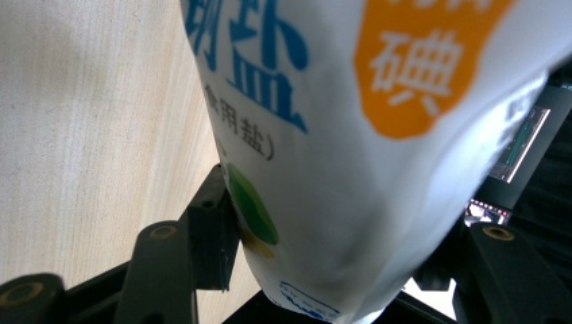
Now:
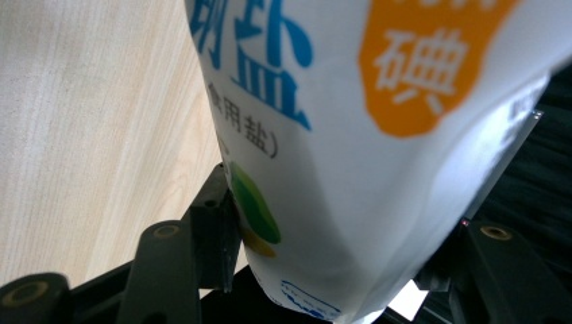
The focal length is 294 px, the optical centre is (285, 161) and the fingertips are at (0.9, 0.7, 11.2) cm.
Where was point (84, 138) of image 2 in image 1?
[114, 160]
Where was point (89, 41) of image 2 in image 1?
[112, 66]
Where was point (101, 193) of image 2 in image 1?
[135, 212]
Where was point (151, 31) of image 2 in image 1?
[169, 51]
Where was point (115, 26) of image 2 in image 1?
[135, 49]
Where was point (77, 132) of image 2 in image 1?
[108, 155]
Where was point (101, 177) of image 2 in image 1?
[134, 196]
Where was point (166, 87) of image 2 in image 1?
[187, 103]
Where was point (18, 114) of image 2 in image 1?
[54, 142]
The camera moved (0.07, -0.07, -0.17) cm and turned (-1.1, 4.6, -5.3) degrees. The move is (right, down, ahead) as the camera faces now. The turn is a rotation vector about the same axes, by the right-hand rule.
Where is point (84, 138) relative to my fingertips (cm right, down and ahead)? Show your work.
Match in image 1: (114, 160)
Lens distortion: small
With the camera's turn undone = (114, 160) rotated by (1.1, -4.6, 5.3) degrees = (82, 136)
Shift in x = 82 − 84 = -2 px, too small to triangulate
Estimated depth ≈ 16.6 cm
Right of the camera ≈ -11.5 cm
Down from the camera ≈ -1.3 cm
From the fingertips = (right, down, depth) − fingertips = (-11.5, -1.3, 16.6) − (0.9, 0.7, 11.2) = (-12.4, -2.0, 5.4) cm
Between the fingers? no
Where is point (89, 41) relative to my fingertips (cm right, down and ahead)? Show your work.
Match in image 1: (112, 66)
Lens distortion: small
With the camera's turn undone = (112, 66) rotated by (1.1, -4.6, 5.3) degrees = (88, 37)
Shift in y = 37 − 41 = -4 px, too small to triangulate
Estimated depth ≈ 14.5 cm
Right of the camera ≈ -9.8 cm
Down from the camera ≈ -6.0 cm
From the fingertips = (right, down, depth) − fingertips = (-9.8, -6.0, 14.5) − (0.9, 0.7, 11.2) = (-10.7, -6.7, 3.3) cm
Between the fingers? no
